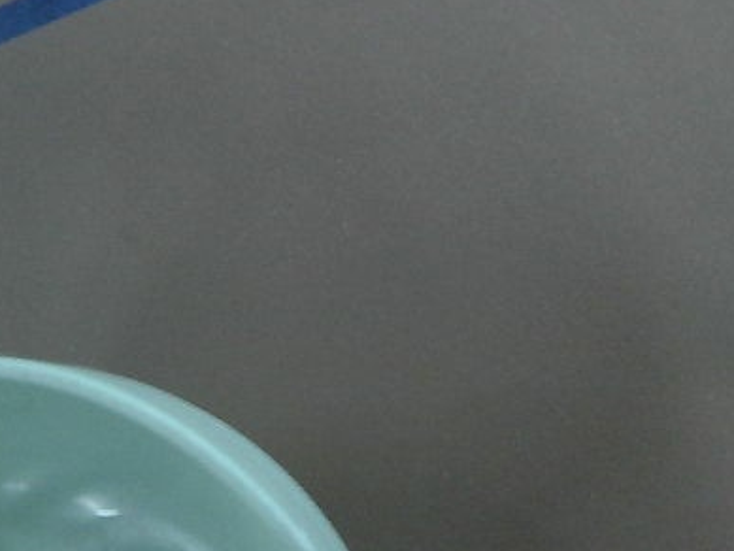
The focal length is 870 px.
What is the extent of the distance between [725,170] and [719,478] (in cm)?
6.6

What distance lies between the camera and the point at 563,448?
7.69 inches

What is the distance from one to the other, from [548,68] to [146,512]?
0.445 ft

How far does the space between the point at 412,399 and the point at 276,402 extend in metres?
0.032

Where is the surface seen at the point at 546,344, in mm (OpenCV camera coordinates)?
(40, 15, 198)

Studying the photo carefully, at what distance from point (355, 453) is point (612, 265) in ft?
0.236

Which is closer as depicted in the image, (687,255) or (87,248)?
(687,255)

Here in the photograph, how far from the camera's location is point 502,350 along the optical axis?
0.199 meters

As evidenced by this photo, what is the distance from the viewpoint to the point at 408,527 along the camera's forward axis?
0.199 meters

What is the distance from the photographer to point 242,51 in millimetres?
214

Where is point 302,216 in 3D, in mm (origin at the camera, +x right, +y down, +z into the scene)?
(-15, -14, 208)

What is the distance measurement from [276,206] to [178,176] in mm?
27

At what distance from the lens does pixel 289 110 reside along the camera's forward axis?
0.211 m

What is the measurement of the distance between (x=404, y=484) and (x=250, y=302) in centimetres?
5.6

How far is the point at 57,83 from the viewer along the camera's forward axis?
221 millimetres

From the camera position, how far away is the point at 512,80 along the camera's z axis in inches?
7.99

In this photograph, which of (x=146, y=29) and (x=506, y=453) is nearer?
(x=506, y=453)

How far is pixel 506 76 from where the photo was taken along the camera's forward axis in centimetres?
20.3

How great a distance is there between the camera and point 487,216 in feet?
0.662

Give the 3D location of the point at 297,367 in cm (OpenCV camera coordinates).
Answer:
(-1.7, 2.2, 20.6)
